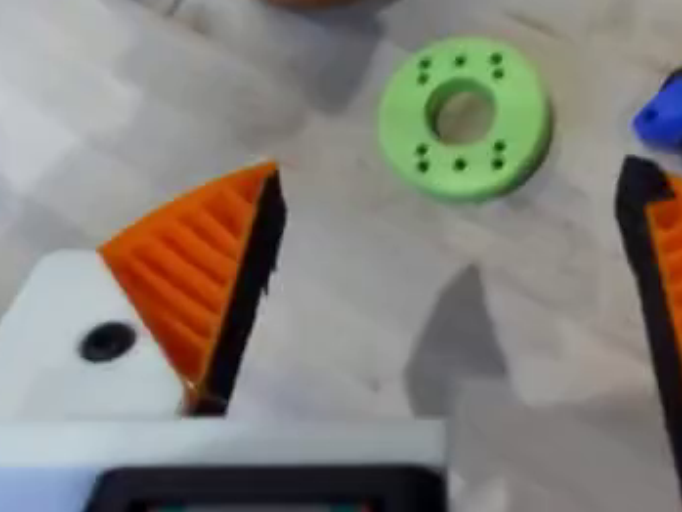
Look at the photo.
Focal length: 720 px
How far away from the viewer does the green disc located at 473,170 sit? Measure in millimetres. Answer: roughly 355 millimetres
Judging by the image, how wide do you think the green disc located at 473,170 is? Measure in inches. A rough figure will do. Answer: roughly 3 inches
